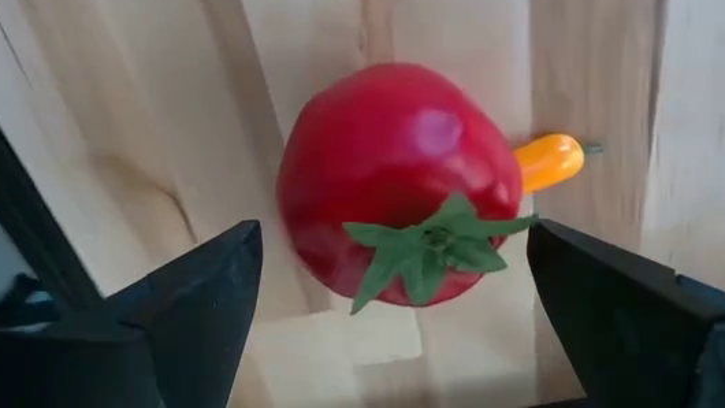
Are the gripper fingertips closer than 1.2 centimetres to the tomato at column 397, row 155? no
